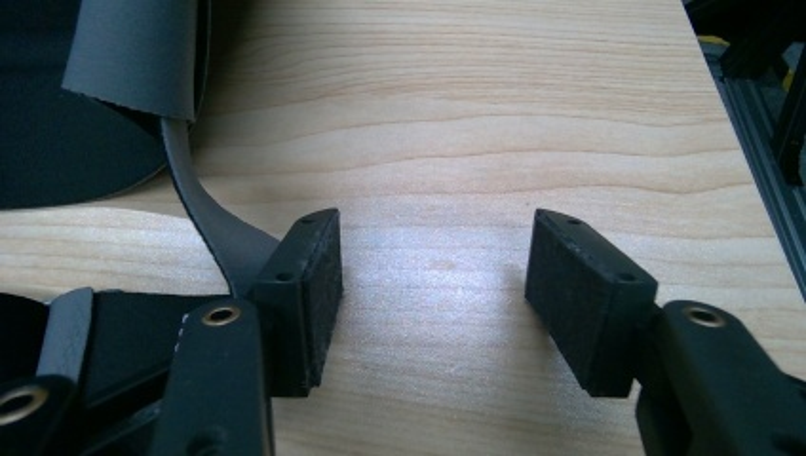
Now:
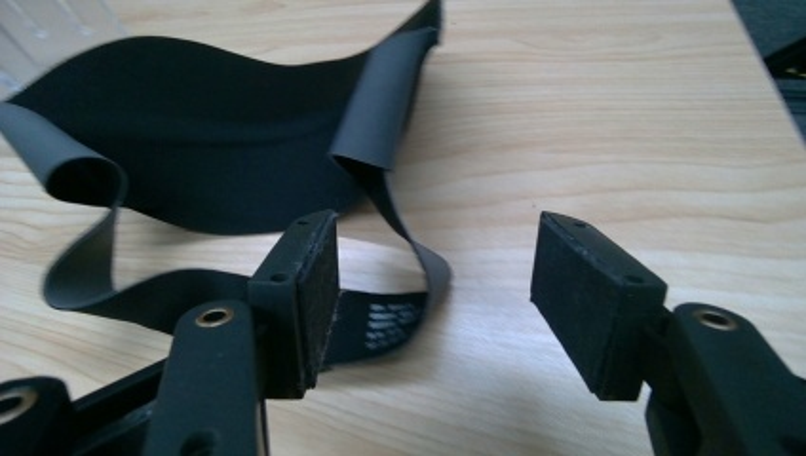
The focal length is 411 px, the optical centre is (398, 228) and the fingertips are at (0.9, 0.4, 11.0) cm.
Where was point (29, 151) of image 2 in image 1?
out of view
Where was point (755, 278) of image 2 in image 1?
[670, 264]
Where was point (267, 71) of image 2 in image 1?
out of view
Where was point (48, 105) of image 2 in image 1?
out of view
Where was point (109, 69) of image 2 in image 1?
out of view
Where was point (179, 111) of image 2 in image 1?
out of view
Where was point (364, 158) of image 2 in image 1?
[111, 97]
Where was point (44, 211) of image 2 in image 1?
out of view
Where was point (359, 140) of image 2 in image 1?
[104, 66]
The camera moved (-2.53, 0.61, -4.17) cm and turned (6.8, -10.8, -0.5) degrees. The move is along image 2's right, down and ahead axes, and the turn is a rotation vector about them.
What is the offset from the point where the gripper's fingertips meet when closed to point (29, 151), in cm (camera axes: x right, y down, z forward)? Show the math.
Match in image 1: out of view, so can't triangulate
Estimated depth ≈ 15.9 cm
Right of the camera = (x - centre x) * depth / focal length = (29 - 398) * 15.9 / 411 = -14.3 cm
Down from the camera = (y - centre y) * depth / focal length = (151 - 228) * 15.9 / 411 = -3.0 cm
Offset = (right, down, depth) - fingertips = (-14.3, -3.0, 15.9) - (0.9, 0.4, 11.0) = (-15.2, -3.4, 4.9) cm
Between the fingers? no
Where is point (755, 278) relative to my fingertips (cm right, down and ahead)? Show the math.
Match in image 1: (670, 264)
Lens distortion: small
Corrected for the turn = (670, 264) rotated by (-6.8, 10.8, 0.5) degrees = (806, 328)
Shift in x = 806 - 755 = 51 px
Pixels from centre = 806 - 398 = 408 px
Depth = (focal length * move right - pixels from centre * move ahead) / shift = (411 * (-2.53) - 408 * (-4.17)) / 51 = (-1039.83 - (-1701.36)) / 51 = 661.53 / 51 = 13.0 cm
Right of the camera ≈ 11.5 cm
Down from the camera ≈ 1.6 cm
Offset = (right, down, depth) - fingertips = (11.5, 1.6, 13.0) - (0.9, 0.4, 11.0) = (10.6, 1.2, 2.0) cm
Between the fingers? no
